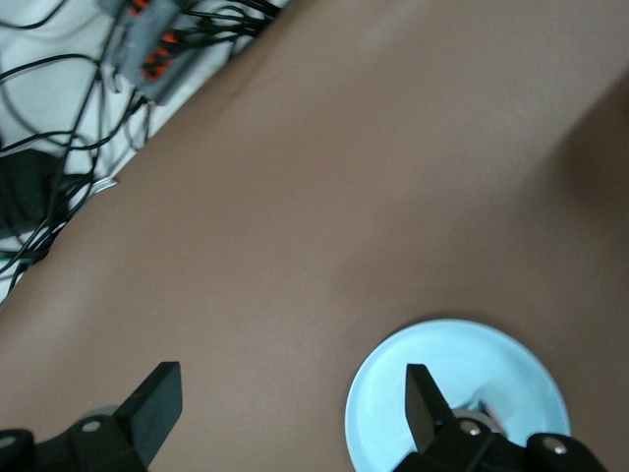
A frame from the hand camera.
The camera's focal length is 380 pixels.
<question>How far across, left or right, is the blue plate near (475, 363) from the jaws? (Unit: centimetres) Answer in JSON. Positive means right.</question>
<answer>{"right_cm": 15.1}</answer>
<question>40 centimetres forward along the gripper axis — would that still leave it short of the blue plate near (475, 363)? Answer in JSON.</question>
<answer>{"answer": false}</answer>
